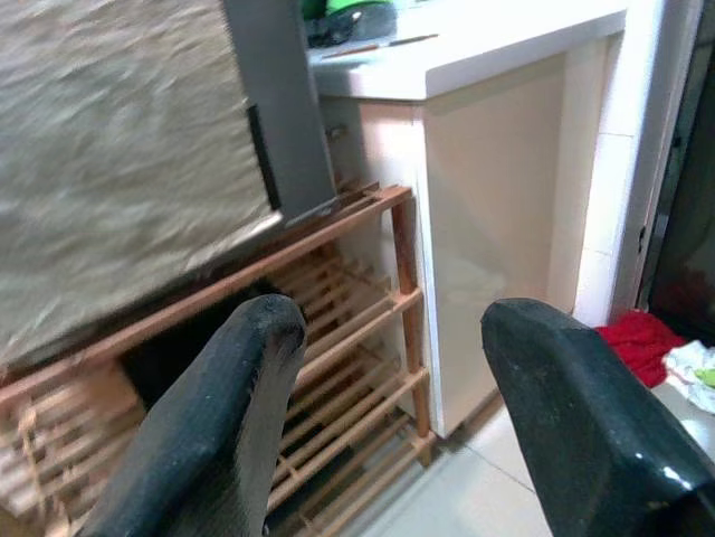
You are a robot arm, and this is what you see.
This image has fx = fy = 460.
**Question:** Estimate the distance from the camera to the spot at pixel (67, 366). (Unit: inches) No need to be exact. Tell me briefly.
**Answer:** The spot at pixel (67, 366) sits about 15 in away.

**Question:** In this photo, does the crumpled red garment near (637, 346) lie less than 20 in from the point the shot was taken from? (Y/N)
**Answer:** N

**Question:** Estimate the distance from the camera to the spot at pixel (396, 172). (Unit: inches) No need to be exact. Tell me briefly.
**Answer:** Around 25 in.

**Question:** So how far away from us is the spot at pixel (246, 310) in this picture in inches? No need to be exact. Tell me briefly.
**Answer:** 3 in from the camera.

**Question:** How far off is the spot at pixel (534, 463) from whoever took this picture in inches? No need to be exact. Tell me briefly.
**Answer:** About 3 in from the camera.

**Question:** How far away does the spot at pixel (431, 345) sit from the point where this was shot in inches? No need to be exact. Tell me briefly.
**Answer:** Somewhere near 30 in.

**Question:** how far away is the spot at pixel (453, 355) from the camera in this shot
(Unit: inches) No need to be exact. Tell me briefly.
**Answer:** 32 in, roughly.

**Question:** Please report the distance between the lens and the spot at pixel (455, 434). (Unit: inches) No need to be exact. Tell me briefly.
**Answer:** It's about 39 in away.

